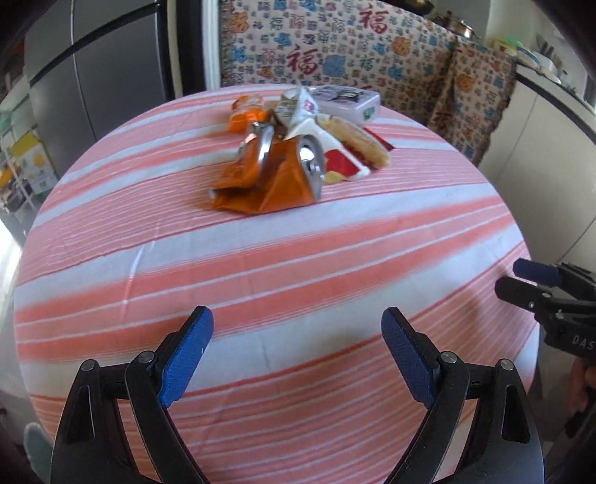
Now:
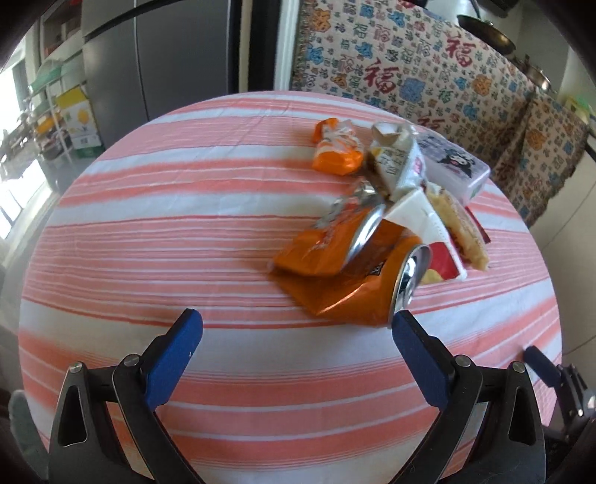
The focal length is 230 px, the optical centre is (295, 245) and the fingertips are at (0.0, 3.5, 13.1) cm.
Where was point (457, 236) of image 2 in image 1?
[353, 145]
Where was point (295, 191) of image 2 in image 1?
[218, 149]
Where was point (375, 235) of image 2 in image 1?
[274, 149]
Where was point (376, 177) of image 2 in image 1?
[281, 126]
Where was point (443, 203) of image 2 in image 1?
[334, 125]
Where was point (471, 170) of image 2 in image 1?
[359, 98]
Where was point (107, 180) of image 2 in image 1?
[77, 183]
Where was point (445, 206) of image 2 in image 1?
[336, 127]
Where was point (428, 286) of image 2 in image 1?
[333, 186]
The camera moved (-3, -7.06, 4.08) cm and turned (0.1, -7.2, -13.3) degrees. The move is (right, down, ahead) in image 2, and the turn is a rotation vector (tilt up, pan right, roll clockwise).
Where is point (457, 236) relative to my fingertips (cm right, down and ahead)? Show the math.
In image 1: (353, 145)
Lens distortion: too large to triangulate
Depth ≈ 15.1 cm
Right of the camera ≈ 13.0 cm
Down from the camera ≈ -0.7 cm
From the fingertips = (right, down, depth) - fingertips = (13.0, -0.7, 15.1) - (0.0, 3.5, 13.1) = (13.0, -4.2, 2.0) cm
If I closed now, would that point be between the fingertips? no
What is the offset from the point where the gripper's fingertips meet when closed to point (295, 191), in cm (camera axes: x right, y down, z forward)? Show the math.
In image 1: (218, 149)
Lens distortion: too large to triangulate
Depth ≈ 18.7 cm
Right of the camera = (x - centre x) * depth / focal length = (295 - 295) * 18.7 / 230 = 0.0 cm
Down from the camera = (y - centre y) * depth / focal length = (191 - 245) * 18.7 / 230 = -4.4 cm
From the fingertips = (right, down, depth) - fingertips = (0.0, -4.4, 18.7) - (0.0, 3.5, 13.1) = (0.0, -7.9, 5.6) cm
If I closed now, would that point be between the fingertips? no
